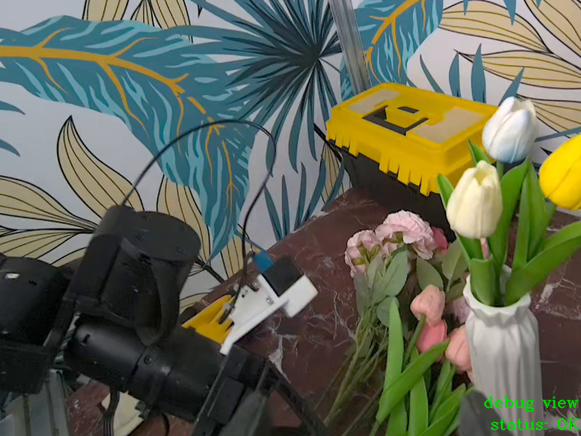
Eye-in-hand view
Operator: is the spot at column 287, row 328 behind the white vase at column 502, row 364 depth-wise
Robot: yes
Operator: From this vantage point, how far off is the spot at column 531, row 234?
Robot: 26.5 cm
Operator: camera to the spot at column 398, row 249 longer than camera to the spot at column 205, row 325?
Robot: no
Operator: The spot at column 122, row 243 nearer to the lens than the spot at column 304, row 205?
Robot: yes
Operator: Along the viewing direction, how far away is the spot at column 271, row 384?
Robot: 32.8 cm
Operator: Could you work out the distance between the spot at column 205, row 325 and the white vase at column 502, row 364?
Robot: 47.2 cm
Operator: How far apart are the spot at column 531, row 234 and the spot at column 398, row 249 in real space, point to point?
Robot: 27.1 cm
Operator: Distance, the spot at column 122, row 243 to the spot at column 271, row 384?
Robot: 14.5 cm
